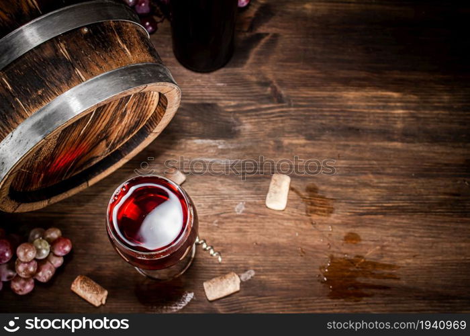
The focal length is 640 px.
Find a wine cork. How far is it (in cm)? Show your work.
Pixel: (221, 286)
Endpoints: (205, 293), (239, 279)
Size in the image = √((239 − 205)² + (293 − 279)²) = 37 px
Actual size ≈ 4.0 cm
Depth = focal length × actual size / size in the image = 640 × 4.0 / 37 = 69.2 cm
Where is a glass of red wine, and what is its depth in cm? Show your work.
Pixel: (153, 226)
Endpoints: (131, 178), (176, 276)
Size in the image = √((176 − 131)² + (276 − 178)²) = 108 px
Actual size ≈ 10.5 cm
Depth = focal length × actual size / size in the image = 640 × 10.5 / 108 = 62.2 cm
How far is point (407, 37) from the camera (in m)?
0.77
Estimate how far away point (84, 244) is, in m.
0.70
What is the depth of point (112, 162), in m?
0.68
